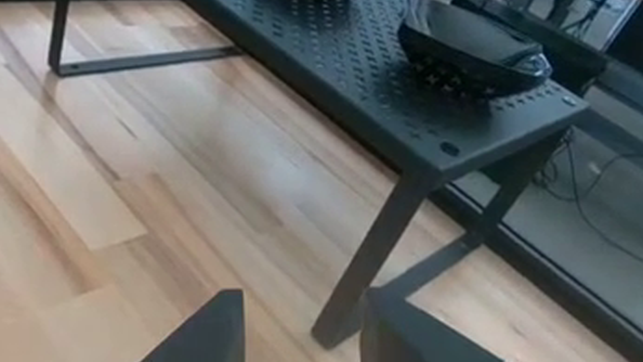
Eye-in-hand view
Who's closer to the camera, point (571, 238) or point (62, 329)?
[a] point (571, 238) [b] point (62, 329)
b
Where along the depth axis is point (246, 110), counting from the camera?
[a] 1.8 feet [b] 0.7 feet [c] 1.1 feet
a
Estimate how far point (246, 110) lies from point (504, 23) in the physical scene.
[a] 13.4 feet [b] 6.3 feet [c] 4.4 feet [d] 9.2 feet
b
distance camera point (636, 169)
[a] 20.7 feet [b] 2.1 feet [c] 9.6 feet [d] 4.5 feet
c
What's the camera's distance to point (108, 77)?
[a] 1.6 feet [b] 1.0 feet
a
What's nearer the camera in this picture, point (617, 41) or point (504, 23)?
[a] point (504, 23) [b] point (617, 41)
a
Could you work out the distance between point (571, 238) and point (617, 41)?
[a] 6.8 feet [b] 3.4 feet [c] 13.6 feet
b
